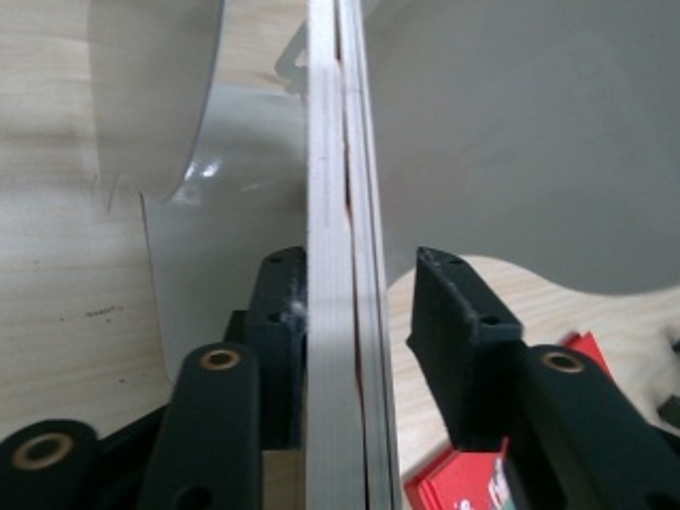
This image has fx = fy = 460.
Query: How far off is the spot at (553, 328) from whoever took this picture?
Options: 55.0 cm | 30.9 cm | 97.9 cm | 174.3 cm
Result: 30.9 cm
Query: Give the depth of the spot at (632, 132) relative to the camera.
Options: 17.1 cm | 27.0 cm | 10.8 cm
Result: 10.8 cm
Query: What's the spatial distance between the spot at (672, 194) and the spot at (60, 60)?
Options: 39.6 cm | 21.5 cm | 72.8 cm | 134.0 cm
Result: 21.5 cm
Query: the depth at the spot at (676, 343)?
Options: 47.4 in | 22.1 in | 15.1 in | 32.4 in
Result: 15.1 in
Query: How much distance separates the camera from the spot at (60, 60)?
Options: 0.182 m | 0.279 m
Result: 0.182 m
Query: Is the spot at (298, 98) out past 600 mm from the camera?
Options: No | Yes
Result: No
